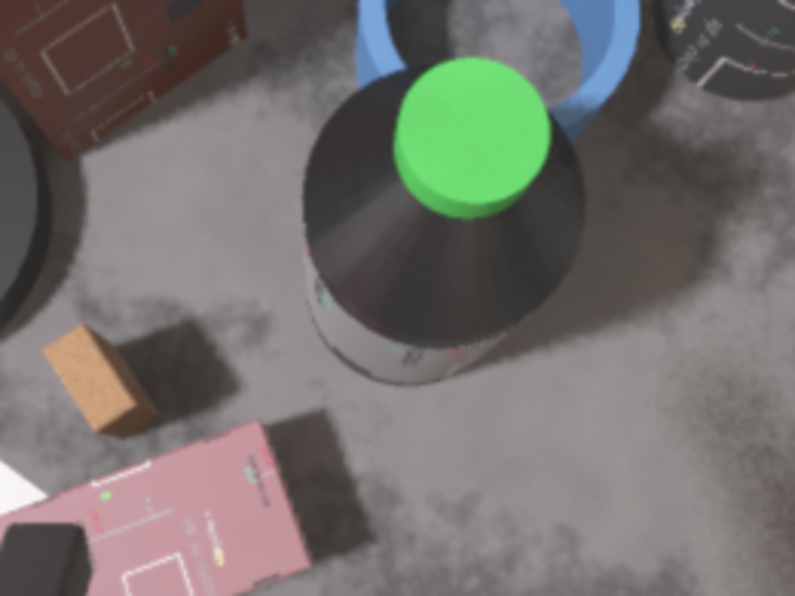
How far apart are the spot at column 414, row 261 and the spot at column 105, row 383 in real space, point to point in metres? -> 0.127
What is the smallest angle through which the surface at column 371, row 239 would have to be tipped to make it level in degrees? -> 59
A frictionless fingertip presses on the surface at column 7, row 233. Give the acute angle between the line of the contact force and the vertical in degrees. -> 0
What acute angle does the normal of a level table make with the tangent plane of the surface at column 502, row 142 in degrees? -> 90
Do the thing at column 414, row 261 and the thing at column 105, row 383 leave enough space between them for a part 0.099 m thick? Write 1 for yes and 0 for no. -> 0
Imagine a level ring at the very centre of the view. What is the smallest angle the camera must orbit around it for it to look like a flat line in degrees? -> 80
